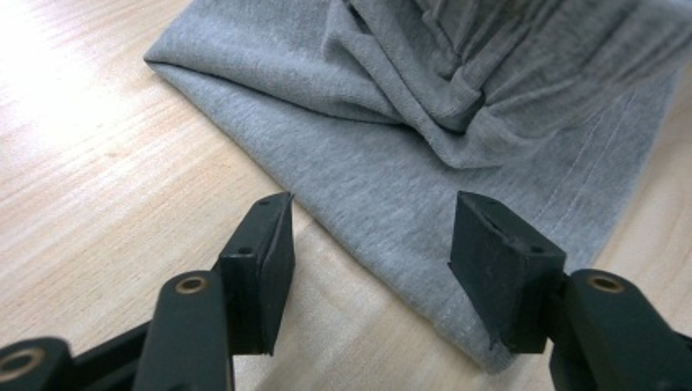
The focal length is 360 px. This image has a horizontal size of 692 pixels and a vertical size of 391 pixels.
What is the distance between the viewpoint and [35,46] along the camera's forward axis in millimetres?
162

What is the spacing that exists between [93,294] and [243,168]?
0.197 ft

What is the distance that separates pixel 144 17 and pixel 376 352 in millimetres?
190

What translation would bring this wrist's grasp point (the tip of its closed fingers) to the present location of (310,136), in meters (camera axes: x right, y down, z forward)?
(-0.022, -0.029, 0.013)

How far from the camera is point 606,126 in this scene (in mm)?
126

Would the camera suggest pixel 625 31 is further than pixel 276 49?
No

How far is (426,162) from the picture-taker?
11.4 centimetres

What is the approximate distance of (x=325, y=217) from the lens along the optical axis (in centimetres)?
11.7

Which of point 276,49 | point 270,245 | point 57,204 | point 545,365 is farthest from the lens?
point 276,49

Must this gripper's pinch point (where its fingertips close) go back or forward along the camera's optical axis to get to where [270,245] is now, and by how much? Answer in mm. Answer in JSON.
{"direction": "back", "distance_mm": 39}

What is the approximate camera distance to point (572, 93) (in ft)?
0.32

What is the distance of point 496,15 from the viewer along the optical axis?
99mm

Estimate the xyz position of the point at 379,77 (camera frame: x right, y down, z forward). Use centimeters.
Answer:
(1.2, -4.2, 12.6)

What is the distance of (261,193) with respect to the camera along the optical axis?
0.12m

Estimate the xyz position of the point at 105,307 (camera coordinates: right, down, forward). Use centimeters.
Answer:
(-7.0, 3.3, 10.2)

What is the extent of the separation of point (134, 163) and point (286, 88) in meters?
0.06

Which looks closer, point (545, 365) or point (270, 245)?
point (270, 245)

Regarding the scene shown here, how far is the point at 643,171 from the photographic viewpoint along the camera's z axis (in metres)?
0.13

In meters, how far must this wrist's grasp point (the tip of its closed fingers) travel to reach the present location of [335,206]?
0.01

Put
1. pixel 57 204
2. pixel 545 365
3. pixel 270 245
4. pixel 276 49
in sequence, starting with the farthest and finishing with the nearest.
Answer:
1. pixel 276 49
2. pixel 57 204
3. pixel 545 365
4. pixel 270 245

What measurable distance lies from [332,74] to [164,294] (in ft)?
0.32

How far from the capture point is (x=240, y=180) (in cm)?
12.7

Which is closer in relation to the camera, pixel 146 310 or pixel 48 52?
pixel 146 310

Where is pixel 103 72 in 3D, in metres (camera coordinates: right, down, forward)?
(-0.107, -0.054, 0.155)

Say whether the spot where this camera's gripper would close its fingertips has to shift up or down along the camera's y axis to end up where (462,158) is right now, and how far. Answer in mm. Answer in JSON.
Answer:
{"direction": "up", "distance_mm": 18}

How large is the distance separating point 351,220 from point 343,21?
0.233 ft
